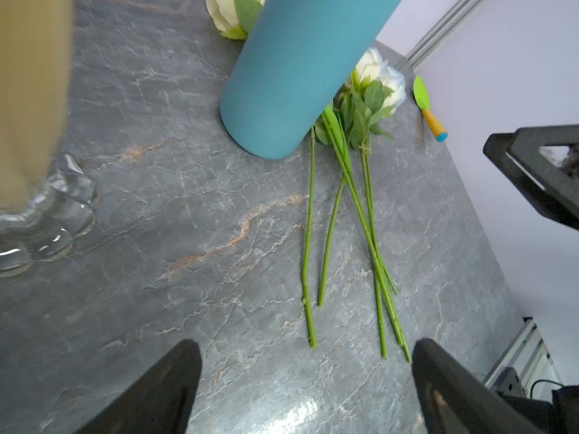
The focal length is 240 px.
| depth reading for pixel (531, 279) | 515 mm |
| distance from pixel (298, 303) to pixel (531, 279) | 595 mm |
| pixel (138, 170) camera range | 217 mm |
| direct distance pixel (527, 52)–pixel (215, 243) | 753 mm |
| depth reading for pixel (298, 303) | 250 mm |
